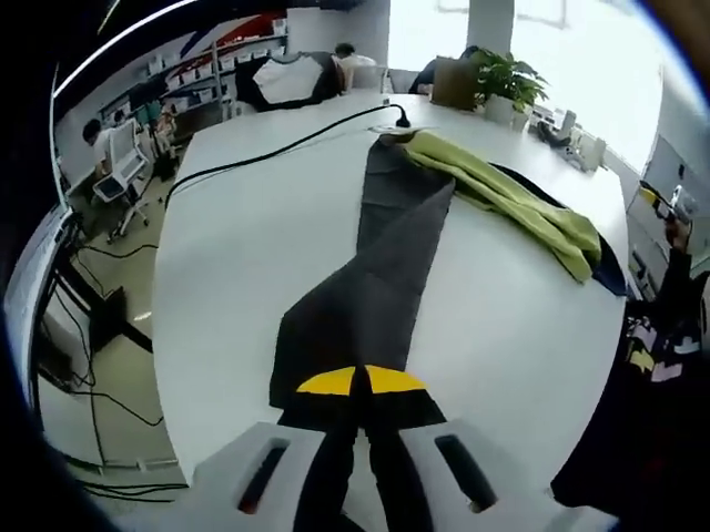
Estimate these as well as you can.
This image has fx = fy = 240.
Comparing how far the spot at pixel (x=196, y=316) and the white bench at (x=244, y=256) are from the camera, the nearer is the spot at pixel (x=196, y=316).
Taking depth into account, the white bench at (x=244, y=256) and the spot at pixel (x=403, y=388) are 18.9 centimetres apart.
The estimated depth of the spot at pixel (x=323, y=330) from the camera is 13.4 centimetres.
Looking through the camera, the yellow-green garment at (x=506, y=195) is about 26.3 centimetres away.
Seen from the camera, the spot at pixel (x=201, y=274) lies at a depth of 19.1 centimetres.
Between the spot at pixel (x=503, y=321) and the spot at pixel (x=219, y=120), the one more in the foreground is the spot at pixel (x=503, y=321).
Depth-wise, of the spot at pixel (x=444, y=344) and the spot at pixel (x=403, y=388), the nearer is the spot at pixel (x=403, y=388).
